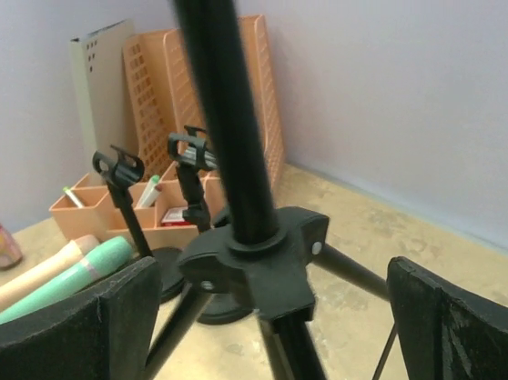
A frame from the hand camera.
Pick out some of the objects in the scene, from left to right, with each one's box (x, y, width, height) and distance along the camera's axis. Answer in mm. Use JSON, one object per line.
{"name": "orange plastic organizer", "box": [50, 15, 234, 234], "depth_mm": 785}
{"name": "black microphone stand", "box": [93, 145, 92, 159], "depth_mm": 452}
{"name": "white marker", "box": [136, 175, 24, 33], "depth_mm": 604}
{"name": "black microphone stand", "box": [168, 125, 84, 200], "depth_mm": 476}

